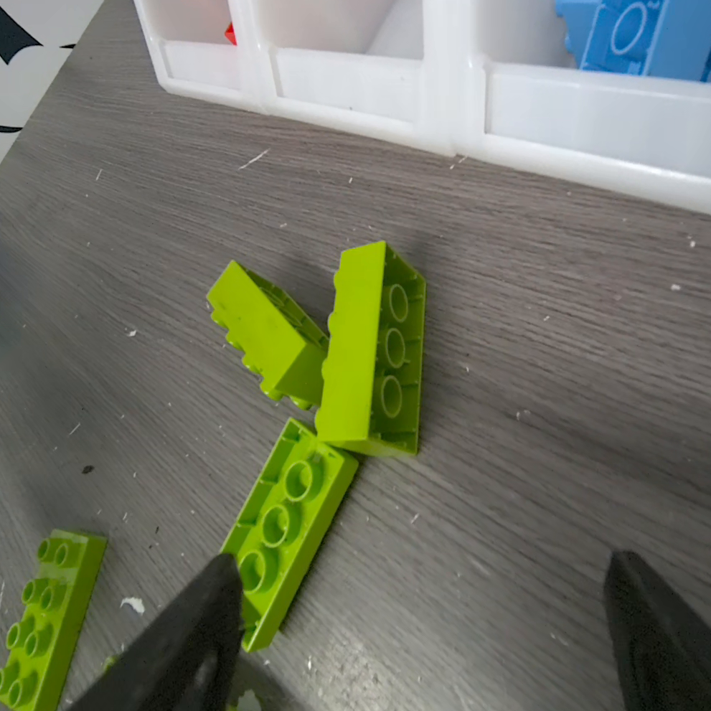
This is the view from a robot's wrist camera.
Q: Vertical offset of the blue brick located at column 641, row 4 w.r.t. gripper axis, end-effector frame. (in cm) A rough figure will do. Number only. Use signs: + is up.
A: +10
Q: My fingers need to get to the green brick located at column 373, row 366. Left or right, up or down, forward or back, by how much each, in cm? A rough figure will do. Number only. Use signs: + is left and up and forward.
A: +2, +0, +6
Q: I want to point straight at the lime green lego located at column 29, row 683. In my camera view, up or down?
A: down
Q: Report the depth value at the lime green lego located at column 29, row 683. (in cm) A rough figure will do. Number only.
A: 20
Q: How far do I shift left or right to line up with the blue brick located at column 641, row 4, in cm? A rough figure will do. Number only. Use signs: + is left.
A: -6
Q: Lateral shift needed to align the end effector with the lime green lego located at column 29, row 683, in cm? A rough figure will do. Number only. Count left as positive.
A: +16
